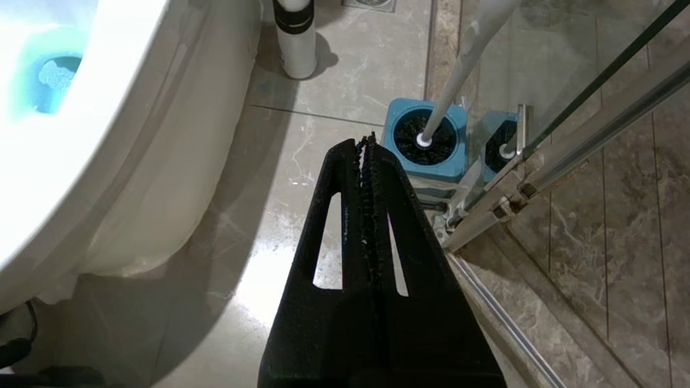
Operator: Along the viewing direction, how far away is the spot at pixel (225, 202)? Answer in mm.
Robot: 706 mm.
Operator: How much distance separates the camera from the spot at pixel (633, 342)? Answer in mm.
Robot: 658 mm.
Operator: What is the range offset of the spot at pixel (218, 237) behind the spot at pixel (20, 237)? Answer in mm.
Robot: 413 mm.
